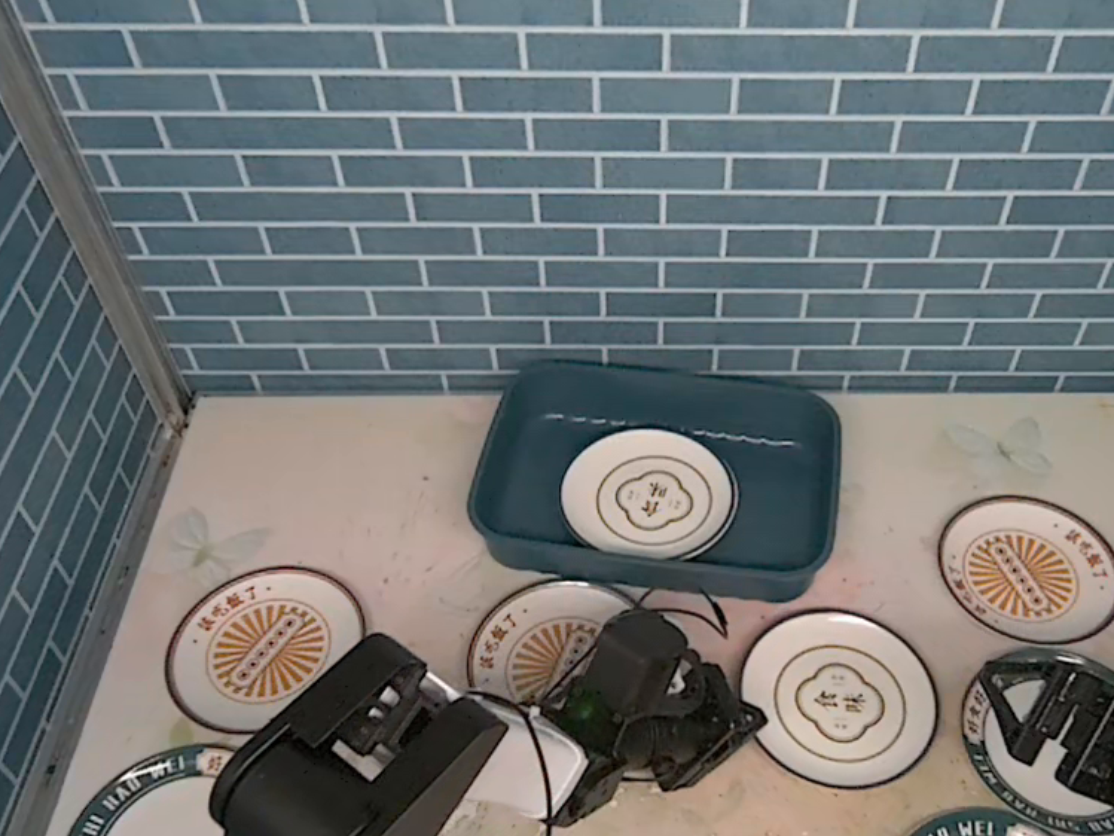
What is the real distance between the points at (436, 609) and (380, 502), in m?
0.16
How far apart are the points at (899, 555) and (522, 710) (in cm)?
53.0
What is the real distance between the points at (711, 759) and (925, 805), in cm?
19.5
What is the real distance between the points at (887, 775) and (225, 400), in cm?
83.9
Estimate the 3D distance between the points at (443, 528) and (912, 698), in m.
0.50
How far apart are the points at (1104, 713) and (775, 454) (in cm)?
58.6
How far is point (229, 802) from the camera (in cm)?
53.8
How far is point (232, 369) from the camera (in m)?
1.26
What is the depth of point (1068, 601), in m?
1.07
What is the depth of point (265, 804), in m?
0.53
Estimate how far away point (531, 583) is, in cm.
107.0
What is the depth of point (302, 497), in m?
1.17
